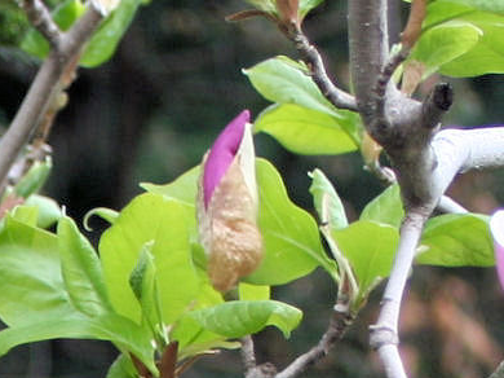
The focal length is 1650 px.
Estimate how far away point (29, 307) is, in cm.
61.7
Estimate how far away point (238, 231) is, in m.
0.575
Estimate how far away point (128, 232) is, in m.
0.614
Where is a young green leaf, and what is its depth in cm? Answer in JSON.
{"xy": [75, 329], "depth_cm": 59.6}
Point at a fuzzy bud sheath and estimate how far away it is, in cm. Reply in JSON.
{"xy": [230, 206], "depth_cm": 56.9}
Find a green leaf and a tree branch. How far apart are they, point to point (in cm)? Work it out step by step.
Green leaf: at (273, 224), depth ≈ 62.4 cm
Tree branch: at (318, 69), depth ≈ 54.8 cm
Difference in the image plane ≈ 5.2 cm
Depth difference = 62.4 − 54.8 = 7.6 cm
Distance = √(difference in the image plane² + depth difference²) = √(5.2² + 7.6²) = 9.2 cm
